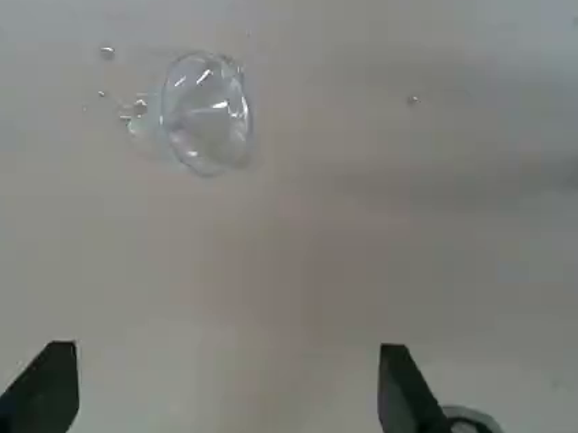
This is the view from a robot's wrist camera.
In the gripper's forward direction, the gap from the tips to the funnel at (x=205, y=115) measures 38.2 centimetres.
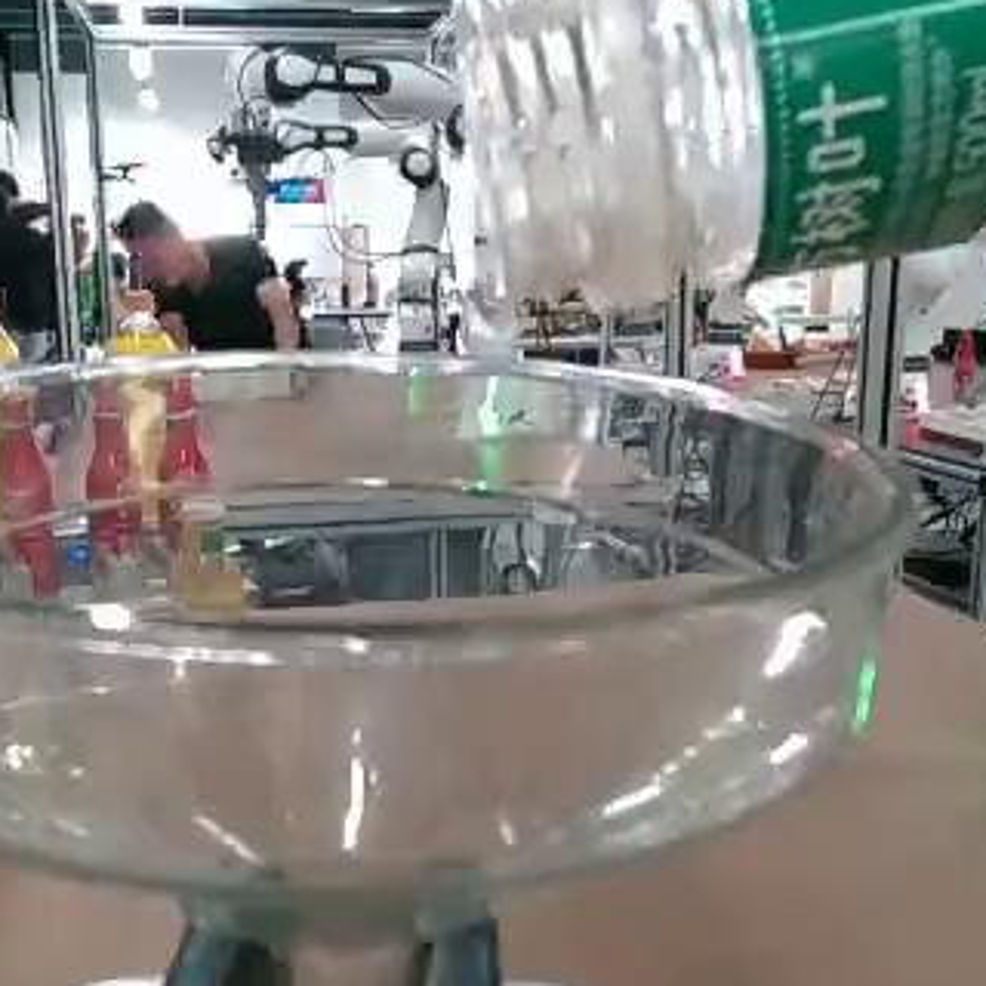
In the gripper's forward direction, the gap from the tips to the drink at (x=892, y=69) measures 4.9 centimetres.
